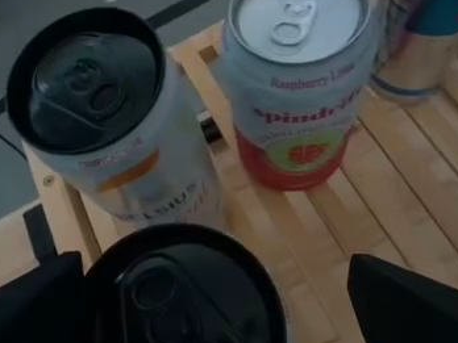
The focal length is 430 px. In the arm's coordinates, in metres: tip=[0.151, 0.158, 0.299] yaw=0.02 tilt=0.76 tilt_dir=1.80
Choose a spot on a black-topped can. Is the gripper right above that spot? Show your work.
Black-topped can: pixel (180, 337)
Where the gripper would land: (222, 276)
Error right in the image: about -0.010 m
Error up in the image: about -0.015 m
Image right, in the arm's axes = (cos(yaw), sin(yaw)) = (cos(0.02), sin(0.02)) = (1.000, 0.020)
Image up, in the arm's axes = (-sin(yaw), cos(yaw)) = (-0.020, 1.000)
Move = error right * image right + error up * image up = -0.010 * (1.000, 0.020) + (-0.015) * (-0.020, 1.000) = (-0.010, -0.015) m
Target = tip + move = (0.151, 0.158) + (-0.010, -0.015) = (0.141, 0.143) m
Distance to move = sqrt((-0.010)^2 + (-0.015)^2) = 0.018 m
Lined up (within 0.02 m)? 0.018 < 0.02, so yes
